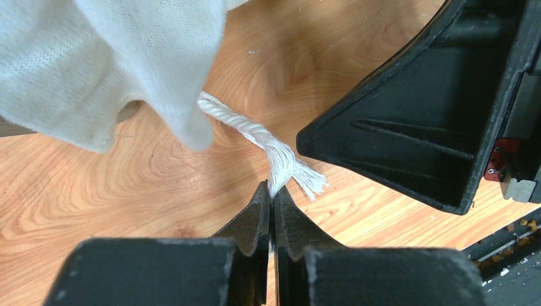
depth from camera for the spot at pixel 223,136
Roughly is fine.
around 174 mm
How far does the spot at pixel 97,213 sit from the spot at pixel 223,136? Roughly is fine.
around 92 mm
camera to the spot at pixel 388,176 distance pls
Roughly is fine.
around 122 mm
Tell me the distance from the viewpoint to the spot at pixel 97,213. Roughly is fine.
around 171 mm
What's the z-distance of the spot at pixel 437,81 from the camera? Roughly is fine.
around 98 mm
Checking: how far is the spot at pixel 34,171 from my camera right now? Roughly is fine.
around 162 mm
Could you estimate how far the spot at pixel 522,60 is from the camera? Roughly is fine.
around 76 mm
Could you estimate how far the spot at pixel 258,191 is from the camera? Roughly is fine.
around 125 mm
